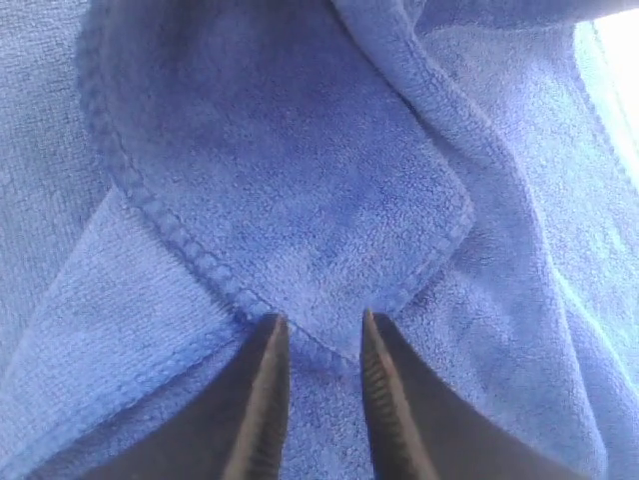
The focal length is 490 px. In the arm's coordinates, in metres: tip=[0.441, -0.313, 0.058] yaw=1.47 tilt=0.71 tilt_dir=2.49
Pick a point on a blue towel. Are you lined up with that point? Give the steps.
Blue towel: at (318, 162)
Spot straight below the gripper: (284, 346)
Offset right in the picture ~ 0.011 m
Offset up in the picture ~ 0.058 m
Picture right, in the arm's axes = (cos(yaw), sin(yaw)) = (cos(1.47), sin(1.47)) = (0.101, 0.995)
Picture up, in the arm's axes = (-sin(yaw), cos(yaw)) = (-0.995, 0.101)
Move = offset right * picture right + offset up * picture up = 0.011 * (0.101, 0.995) + 0.058 * (-0.995, 0.101) = (-0.057, 0.017) m
New position = tip + move = (0.441, -0.313) + (-0.057, 0.017) = (0.384, -0.296) m
Length of the move = sqrt((-0.057)**2 + 0.017**2) = 0.059 m
Lined up (within 0.02 m)? 0.059 >= 0.02, so no
